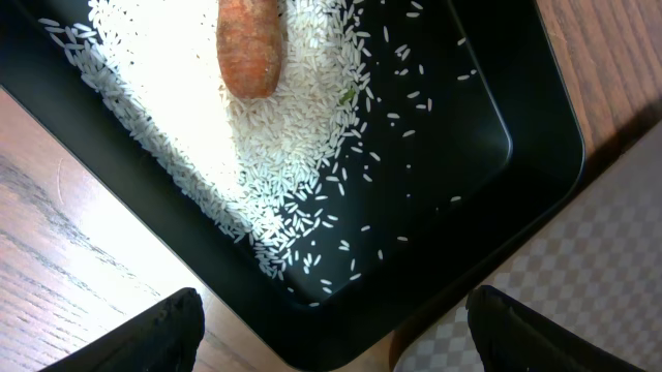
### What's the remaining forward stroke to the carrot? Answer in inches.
2.8 inches.

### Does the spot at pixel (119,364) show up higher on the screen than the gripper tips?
No.

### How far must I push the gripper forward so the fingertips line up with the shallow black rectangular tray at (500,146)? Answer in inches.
4.9 inches.

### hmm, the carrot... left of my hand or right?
Left.

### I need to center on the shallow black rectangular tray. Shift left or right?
Right.

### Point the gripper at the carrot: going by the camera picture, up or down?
Up.

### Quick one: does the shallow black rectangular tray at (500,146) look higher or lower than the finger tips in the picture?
Higher.

